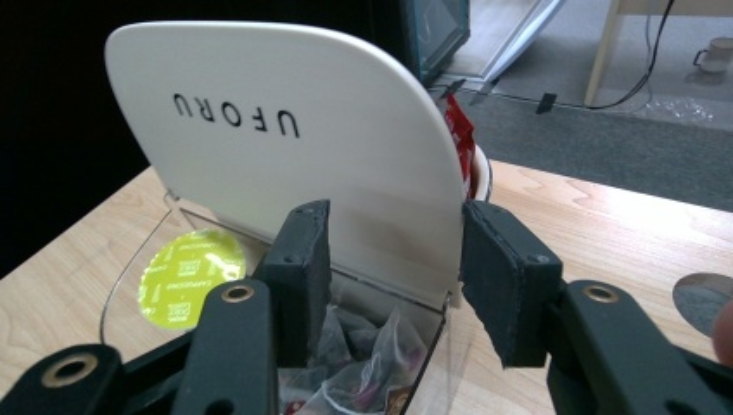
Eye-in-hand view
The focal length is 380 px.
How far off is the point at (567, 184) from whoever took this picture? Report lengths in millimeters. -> 319 mm, roughly.
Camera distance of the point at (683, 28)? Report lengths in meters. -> I'd say 1.600 m.
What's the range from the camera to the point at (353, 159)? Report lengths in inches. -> I'd say 4.0 in.
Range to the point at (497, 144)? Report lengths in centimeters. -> That's 133.9 cm.
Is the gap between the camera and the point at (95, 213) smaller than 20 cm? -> no
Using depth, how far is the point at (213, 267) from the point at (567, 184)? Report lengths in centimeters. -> ~28.6 cm
